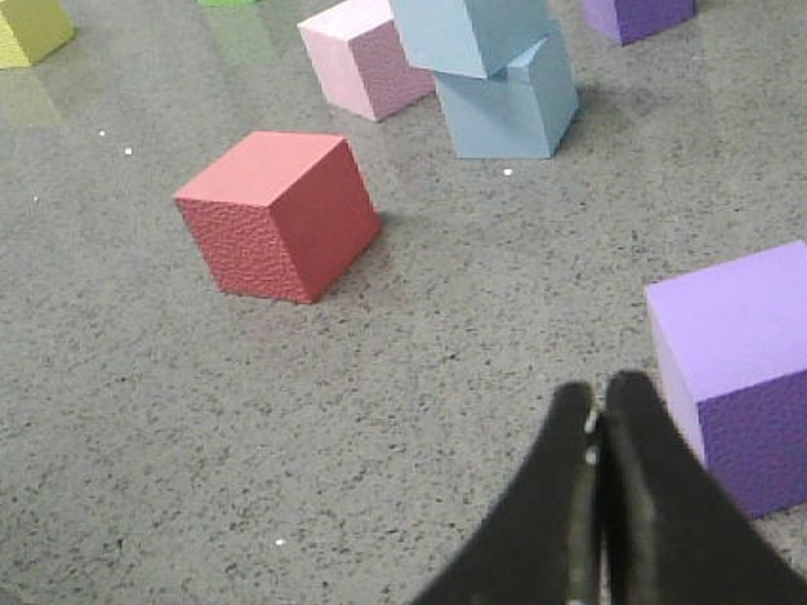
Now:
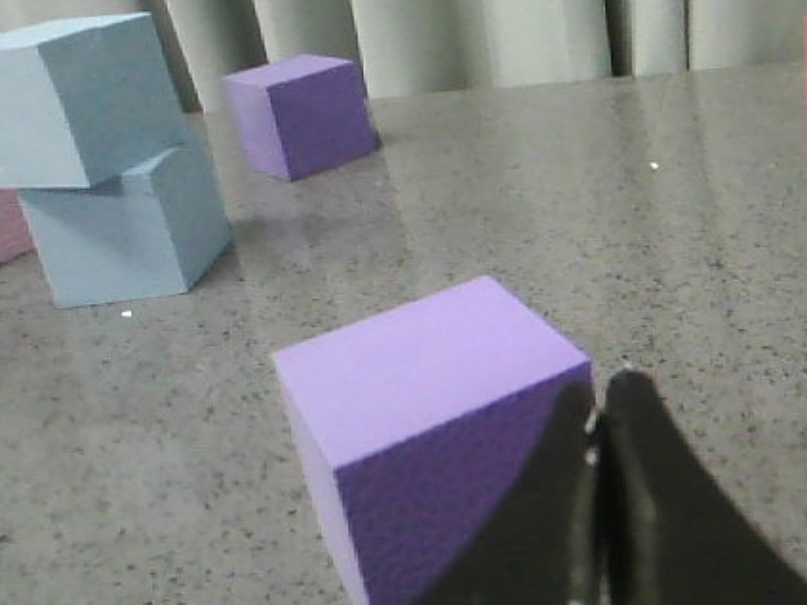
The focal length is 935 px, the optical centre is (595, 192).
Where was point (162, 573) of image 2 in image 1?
hidden
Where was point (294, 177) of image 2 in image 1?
[625, 42]
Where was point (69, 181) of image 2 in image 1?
[472, 72]
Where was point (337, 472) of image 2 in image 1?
[698, 404]
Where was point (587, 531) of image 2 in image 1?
on the gripper
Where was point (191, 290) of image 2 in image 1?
[553, 156]
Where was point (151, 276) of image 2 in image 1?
[525, 143]
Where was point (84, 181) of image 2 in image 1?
[483, 74]
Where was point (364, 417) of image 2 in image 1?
[715, 365]
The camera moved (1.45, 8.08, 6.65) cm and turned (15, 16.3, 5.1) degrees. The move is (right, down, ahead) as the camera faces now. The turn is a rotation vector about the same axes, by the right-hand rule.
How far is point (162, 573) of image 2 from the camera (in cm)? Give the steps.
Same point in image 1: hidden, so can't triangulate
Depth ≈ 25.7 cm
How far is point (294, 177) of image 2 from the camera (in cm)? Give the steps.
Same point in image 1: (625, 42)
Lens distortion: small
Without the rotation = (625, 42) rotated by (-15, -16.3, -5.1) degrees = (351, 299)
Disparity in y = 299 - 177 = 122 px
Pixels from centre = 299 - 192 = 107 px
Depth = (focal length × move down - pixels from centre × move ahead) / disparity = (935 × 8.08 - 107 × 6.65) / 122 = (7554.8 - 711.55) / 122 = 6843.25 / 122 = 56.1 cm
